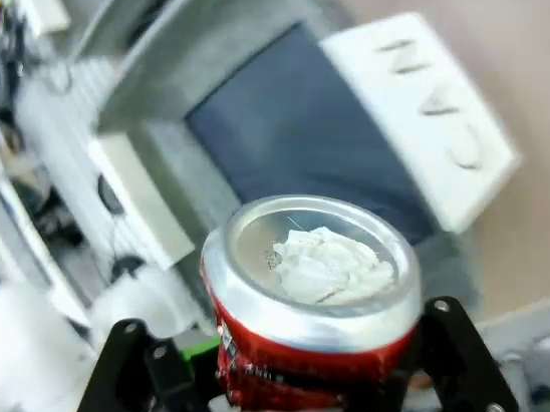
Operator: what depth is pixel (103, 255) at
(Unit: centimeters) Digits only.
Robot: 78.5
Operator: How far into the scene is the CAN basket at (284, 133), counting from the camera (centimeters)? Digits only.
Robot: 32.2
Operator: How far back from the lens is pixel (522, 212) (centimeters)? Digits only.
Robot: 25.9
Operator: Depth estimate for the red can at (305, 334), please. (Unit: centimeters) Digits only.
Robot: 8.0
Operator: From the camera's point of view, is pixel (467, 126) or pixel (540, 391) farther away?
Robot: pixel (540, 391)
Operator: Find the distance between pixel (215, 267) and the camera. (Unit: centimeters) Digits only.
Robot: 9.4
